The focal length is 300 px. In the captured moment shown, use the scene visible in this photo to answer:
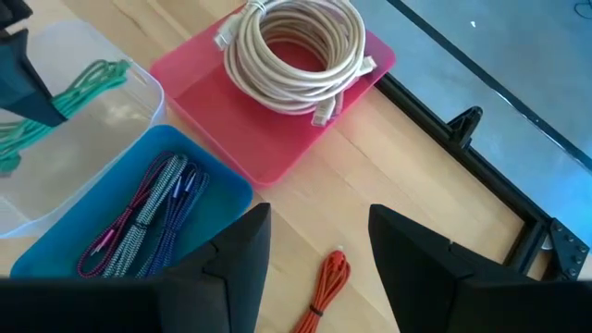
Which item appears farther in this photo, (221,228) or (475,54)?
(475,54)

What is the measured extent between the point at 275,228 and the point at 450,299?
309mm

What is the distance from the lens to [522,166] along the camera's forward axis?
5.004ft

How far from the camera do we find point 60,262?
0.282 metres

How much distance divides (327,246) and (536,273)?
0.289 meters

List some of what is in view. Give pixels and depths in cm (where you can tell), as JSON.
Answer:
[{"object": "green cable", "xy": [83, 88]}, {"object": "blue bin", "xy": [215, 196], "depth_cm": 35.2}, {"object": "orange cable", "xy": [323, 283]}]

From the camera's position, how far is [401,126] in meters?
0.438

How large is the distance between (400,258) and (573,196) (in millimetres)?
2024

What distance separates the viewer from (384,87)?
1.454 ft

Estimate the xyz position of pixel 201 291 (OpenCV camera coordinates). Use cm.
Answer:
(-1.5, 2.0, 4.7)

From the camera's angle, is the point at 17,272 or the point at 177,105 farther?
the point at 177,105

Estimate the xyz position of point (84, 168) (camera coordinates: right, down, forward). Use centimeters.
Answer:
(-23.9, 0.4, 34.0)

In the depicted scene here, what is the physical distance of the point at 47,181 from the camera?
0.329 m

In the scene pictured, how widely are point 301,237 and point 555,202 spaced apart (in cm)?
173.7

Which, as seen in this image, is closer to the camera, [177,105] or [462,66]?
[177,105]

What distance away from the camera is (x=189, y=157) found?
34.0cm

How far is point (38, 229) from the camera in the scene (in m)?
0.312

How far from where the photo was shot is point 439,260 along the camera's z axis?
0.066m
